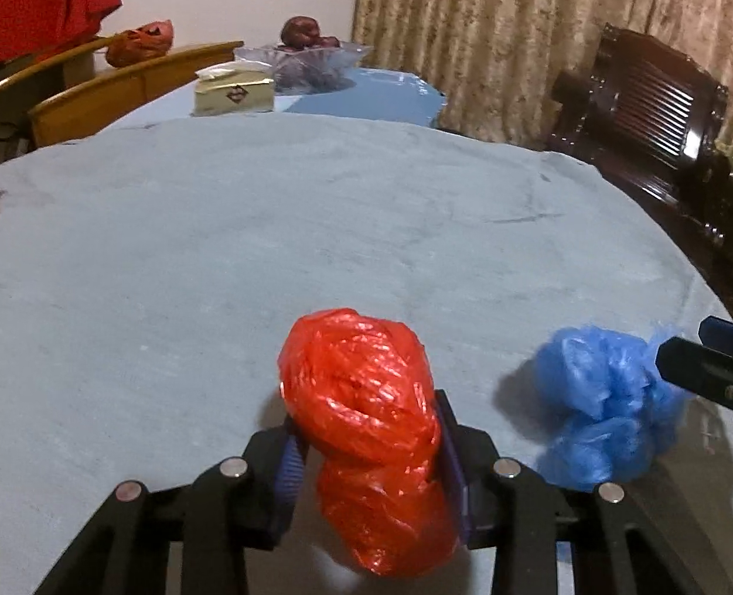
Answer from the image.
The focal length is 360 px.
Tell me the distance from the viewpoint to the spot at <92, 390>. I'd estimate 14.1 centimeters.
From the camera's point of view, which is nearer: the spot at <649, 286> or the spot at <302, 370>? That would be the spot at <302, 370>.
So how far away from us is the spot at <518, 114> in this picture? 177.2 centimeters.
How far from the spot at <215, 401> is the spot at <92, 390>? It's about 7.3 centimeters.
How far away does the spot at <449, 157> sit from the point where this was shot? Somewhere near 36.5 centimeters.
